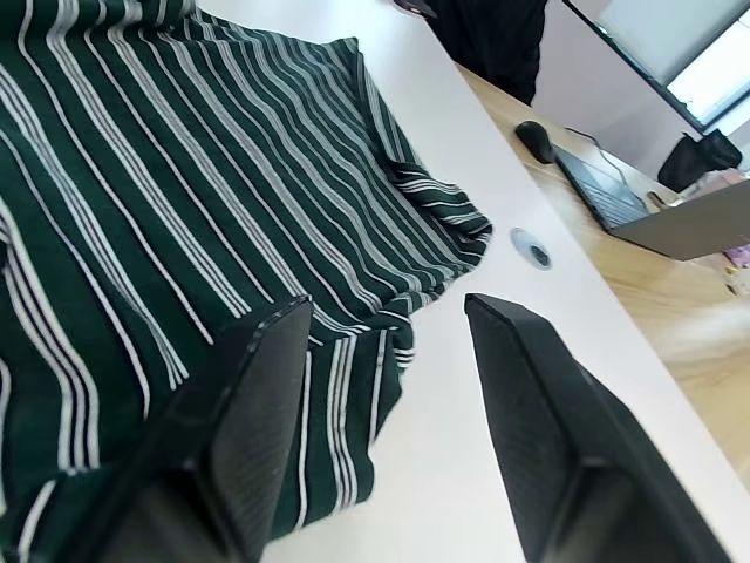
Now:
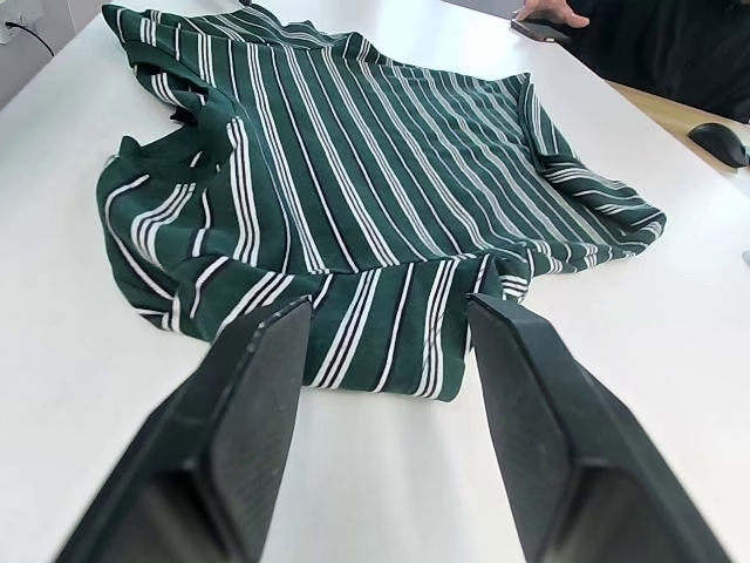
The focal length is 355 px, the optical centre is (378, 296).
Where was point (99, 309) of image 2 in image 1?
out of view
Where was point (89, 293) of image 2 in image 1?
out of view
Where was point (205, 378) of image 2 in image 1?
on the gripper
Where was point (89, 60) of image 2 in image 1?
out of view
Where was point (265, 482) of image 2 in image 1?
on the gripper
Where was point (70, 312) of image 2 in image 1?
out of view
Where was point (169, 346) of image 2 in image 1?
out of view
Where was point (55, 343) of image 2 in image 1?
out of view
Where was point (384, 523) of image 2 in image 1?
out of view
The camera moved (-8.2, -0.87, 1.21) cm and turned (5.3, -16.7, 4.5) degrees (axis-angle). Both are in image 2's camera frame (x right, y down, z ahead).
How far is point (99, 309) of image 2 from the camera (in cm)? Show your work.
Match in image 1: out of view, so can't triangulate
Depth ≈ 14.4 cm
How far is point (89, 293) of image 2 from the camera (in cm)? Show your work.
Match in image 1: out of view, so can't triangulate
Depth ≈ 14.7 cm
